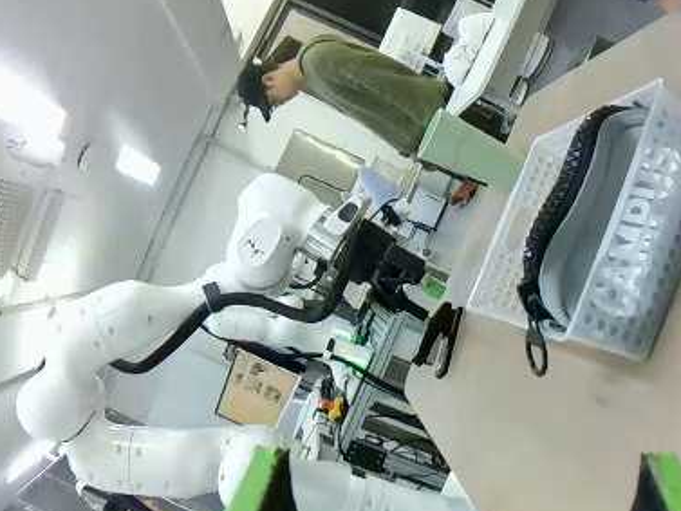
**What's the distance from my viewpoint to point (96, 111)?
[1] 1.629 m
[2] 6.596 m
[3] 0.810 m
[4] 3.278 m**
4

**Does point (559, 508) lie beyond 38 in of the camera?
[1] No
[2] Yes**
1

